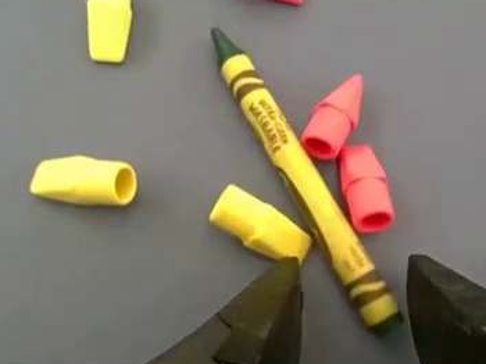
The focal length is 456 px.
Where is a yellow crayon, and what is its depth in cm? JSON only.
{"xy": [302, 189], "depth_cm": 11.1}
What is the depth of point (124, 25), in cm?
12.1
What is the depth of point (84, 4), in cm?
12.7
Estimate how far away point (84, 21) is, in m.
0.125
